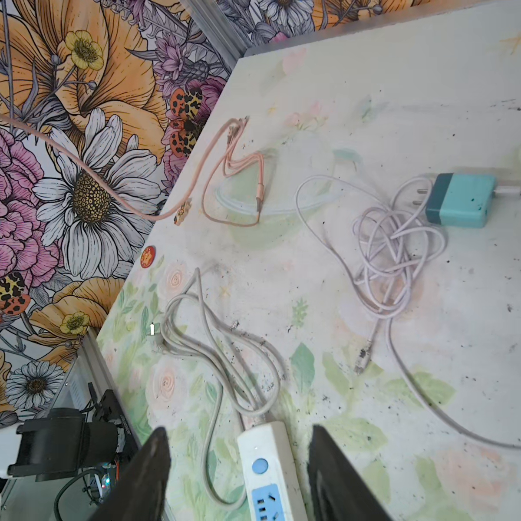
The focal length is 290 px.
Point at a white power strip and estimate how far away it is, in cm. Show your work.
Location: (270, 480)
Edge pixels: (244, 481), (295, 469)
Apparent size = √((295 - 244)² + (481 - 469)²) = 52 px
Physical size ≈ 5.7 cm
Depth = focal length × physical size / apparent size = 290 × 5.7 / 52 = 31.8 cm
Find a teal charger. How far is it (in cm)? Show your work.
Location: (459, 205)
Edge pixels: (458, 226), (462, 174)
Apparent size = √((462 - 458)² + (226 - 174)²) = 52 px
Physical size ≈ 4.5 cm
Depth = focal length × physical size / apparent size = 290 × 4.5 / 52 = 25.1 cm
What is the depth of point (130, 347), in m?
0.588
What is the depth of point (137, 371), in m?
0.546
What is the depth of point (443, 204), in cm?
27.2
